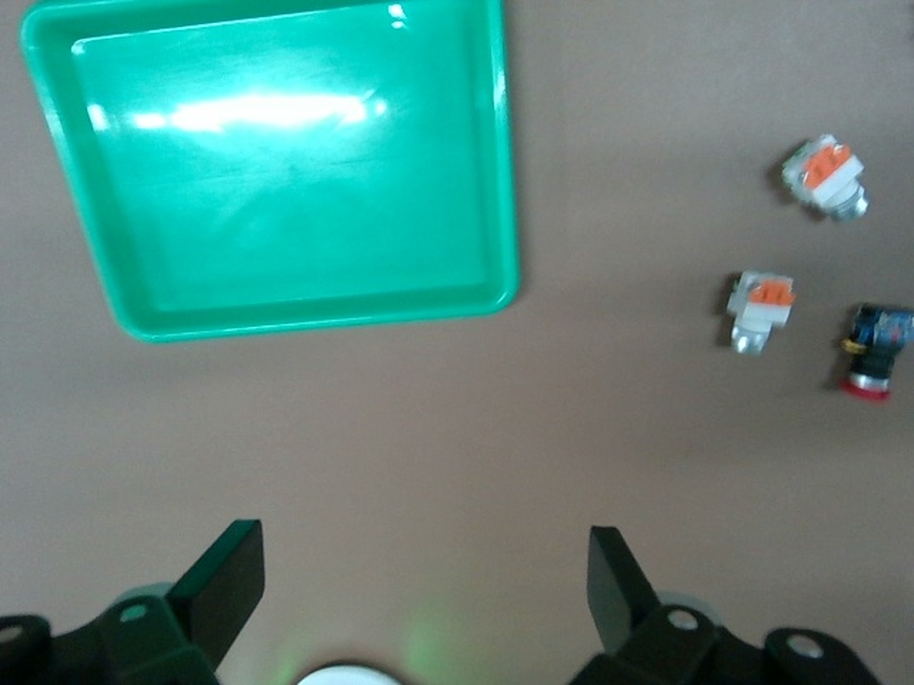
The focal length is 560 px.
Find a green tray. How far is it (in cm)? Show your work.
Location: (287, 164)
Endpoints: (67, 173), (509, 146)
Size in the image = sqrt((509 - 67)^2 + (173 - 146)^2) = 443 px
True size ≈ 33.4 cm
Depth = focal length * true size / size in the image = 560 * 33.4 / 443 = 42.2 cm
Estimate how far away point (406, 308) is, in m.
0.453
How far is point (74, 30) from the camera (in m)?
0.395
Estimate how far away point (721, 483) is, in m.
0.537
